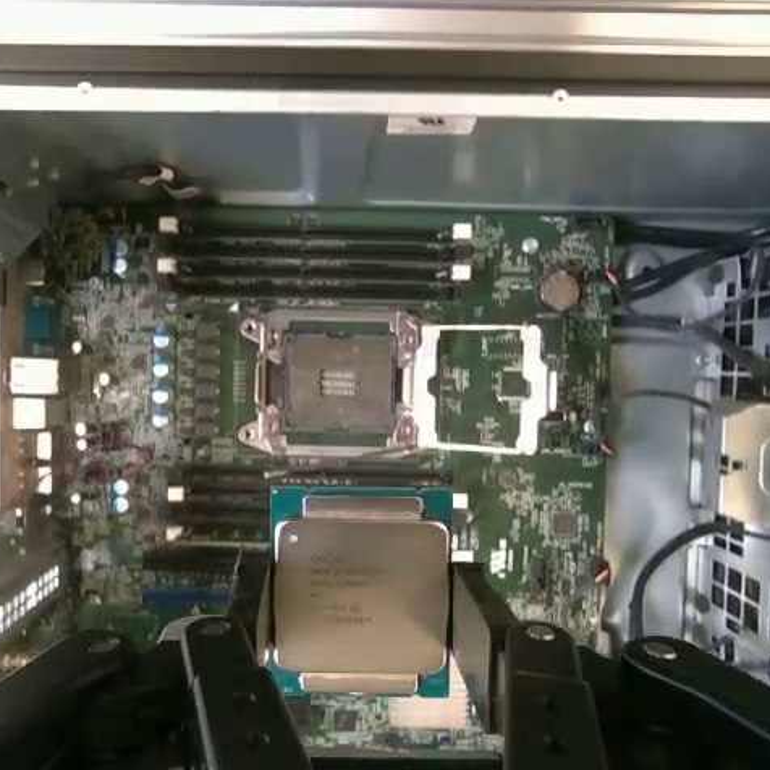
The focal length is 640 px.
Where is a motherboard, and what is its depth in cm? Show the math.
Pixel: (254, 350)
Endpoints: (72, 422), (601, 424)
Apparent span = √((601 - 72)² + (424 - 422)²) = 529 px
Physical span ≈ 27.6 cm
Distance from the camera = focal length · physical span / apparent span = 640 · 27.6 / 529 = 33.4 cm
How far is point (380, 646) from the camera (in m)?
0.16
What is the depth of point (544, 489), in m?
0.34
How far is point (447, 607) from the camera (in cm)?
15.6
